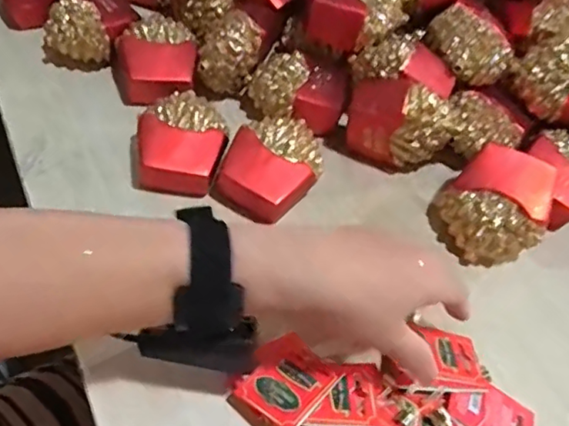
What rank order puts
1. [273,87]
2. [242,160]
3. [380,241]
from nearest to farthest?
[380,241]
[242,160]
[273,87]

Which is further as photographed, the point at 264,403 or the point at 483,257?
the point at 483,257

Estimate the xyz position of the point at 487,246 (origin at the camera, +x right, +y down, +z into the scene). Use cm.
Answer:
(15.0, 2.7, 45.1)

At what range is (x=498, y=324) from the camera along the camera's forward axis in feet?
1.438

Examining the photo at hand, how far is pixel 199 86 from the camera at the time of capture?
50.0 cm

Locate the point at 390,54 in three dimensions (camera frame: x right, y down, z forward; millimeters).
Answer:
(84, -129, 495)

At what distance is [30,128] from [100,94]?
71 millimetres

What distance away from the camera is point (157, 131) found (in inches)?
17.51

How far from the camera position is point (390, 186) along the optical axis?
507 millimetres

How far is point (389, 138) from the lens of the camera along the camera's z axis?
48.8 cm

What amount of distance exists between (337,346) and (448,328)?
8.8 centimetres

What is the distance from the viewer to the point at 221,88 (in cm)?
51.1

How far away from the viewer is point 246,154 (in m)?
0.444

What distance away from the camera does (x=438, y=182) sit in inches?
20.30

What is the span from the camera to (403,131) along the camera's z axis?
0.471 meters

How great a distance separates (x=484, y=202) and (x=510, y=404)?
14.7cm

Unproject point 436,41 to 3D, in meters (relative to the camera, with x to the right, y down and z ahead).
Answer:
(0.124, -0.143, 0.512)

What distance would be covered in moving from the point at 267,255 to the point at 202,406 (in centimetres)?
13.5

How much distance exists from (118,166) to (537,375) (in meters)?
0.357

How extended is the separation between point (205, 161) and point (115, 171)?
3.34 inches

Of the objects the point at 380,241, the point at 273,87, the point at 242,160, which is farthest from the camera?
the point at 273,87

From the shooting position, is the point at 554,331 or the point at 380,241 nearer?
the point at 380,241
